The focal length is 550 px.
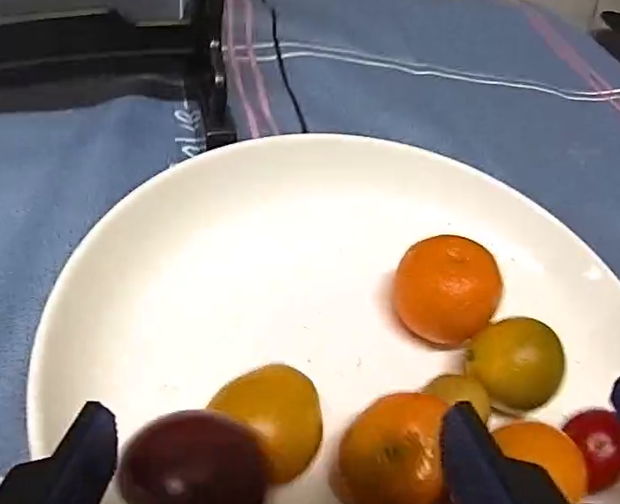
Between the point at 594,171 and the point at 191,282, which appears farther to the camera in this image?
the point at 594,171

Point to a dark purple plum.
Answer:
[195, 481]

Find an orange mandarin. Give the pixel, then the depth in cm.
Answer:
(449, 289), 20.4 cm

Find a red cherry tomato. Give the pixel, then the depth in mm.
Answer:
(601,448), 148 mm

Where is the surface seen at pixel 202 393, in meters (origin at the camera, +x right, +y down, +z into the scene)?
(-0.039, 0.051, 0.191)

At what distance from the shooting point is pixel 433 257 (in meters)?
0.210

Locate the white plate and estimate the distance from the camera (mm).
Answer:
[250,240], 237 mm

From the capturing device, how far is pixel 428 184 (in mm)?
268

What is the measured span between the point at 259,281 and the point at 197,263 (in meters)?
0.027

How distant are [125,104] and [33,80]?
0.060 metres

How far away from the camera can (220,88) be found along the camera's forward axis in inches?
10.54

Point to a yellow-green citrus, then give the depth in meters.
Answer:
(517, 362), 0.185 meters

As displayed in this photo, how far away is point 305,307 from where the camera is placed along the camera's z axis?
0.226 meters

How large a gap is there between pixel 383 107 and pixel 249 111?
93 millimetres

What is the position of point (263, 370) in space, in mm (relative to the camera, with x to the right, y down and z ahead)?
(-14, 36, 165)

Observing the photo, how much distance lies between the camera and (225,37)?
387 mm

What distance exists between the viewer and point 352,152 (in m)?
0.263

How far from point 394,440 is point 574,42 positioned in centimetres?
54.6

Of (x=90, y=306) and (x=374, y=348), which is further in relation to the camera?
(x=374, y=348)

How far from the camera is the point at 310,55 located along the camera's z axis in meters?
0.390

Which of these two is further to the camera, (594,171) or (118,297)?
(594,171)

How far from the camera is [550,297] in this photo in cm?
24.7
